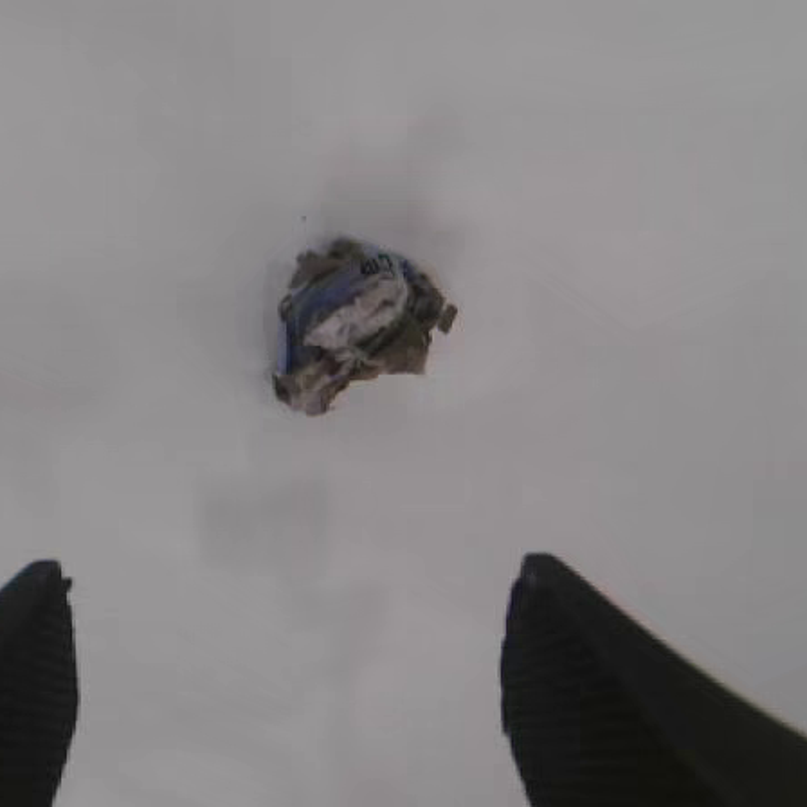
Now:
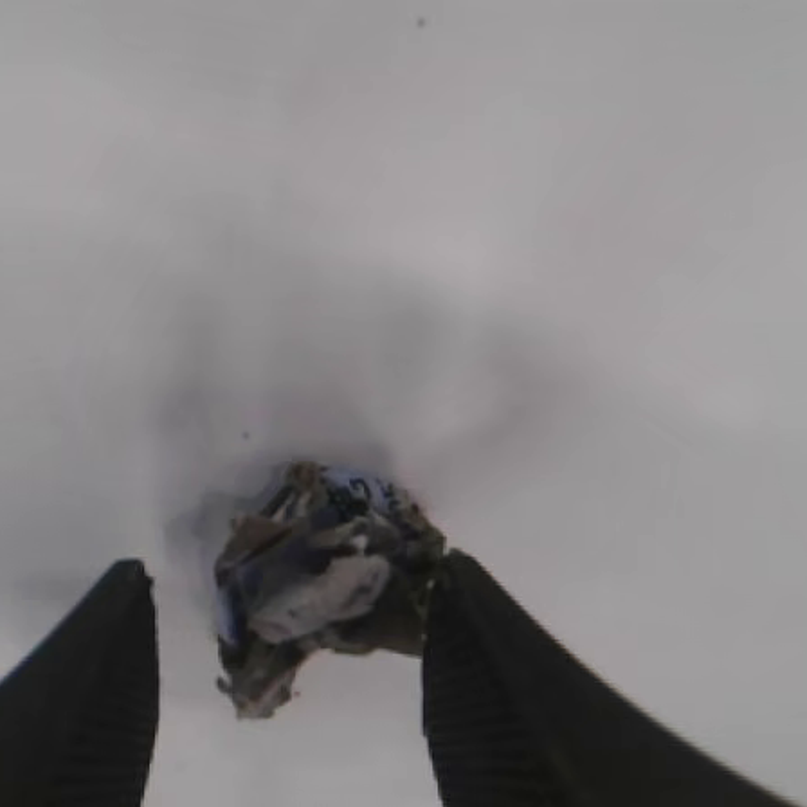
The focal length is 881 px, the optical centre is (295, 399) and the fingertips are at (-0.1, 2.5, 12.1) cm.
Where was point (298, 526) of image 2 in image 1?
[344, 266]
